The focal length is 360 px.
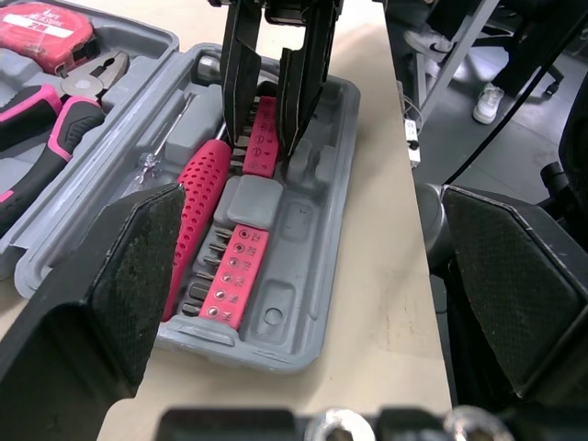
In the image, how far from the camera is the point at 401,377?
5.82 inches

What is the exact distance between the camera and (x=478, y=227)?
0.267 ft

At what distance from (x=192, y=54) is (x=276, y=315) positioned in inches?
7.71

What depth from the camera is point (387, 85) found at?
0.297 meters

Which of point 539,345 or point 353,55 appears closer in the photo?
point 539,345

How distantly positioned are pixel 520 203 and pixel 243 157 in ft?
0.470

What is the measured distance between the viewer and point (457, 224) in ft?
0.300

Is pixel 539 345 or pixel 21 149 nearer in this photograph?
pixel 539 345

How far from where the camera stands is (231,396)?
0.132 metres

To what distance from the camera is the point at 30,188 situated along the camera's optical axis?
0.163 m

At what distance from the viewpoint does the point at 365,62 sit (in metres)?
0.324

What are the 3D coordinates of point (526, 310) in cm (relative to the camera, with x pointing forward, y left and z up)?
(6.5, -4.2, -1.6)

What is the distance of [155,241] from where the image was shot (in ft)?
0.251

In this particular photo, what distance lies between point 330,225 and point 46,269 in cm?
11.7

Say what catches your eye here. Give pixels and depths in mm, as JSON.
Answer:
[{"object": "case", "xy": [303, 229], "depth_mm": 179}]

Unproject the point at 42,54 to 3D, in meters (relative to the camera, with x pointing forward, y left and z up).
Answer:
(0.217, 0.153, 0.100)

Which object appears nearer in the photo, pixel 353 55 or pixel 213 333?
pixel 213 333

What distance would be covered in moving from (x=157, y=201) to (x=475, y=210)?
0.237 ft
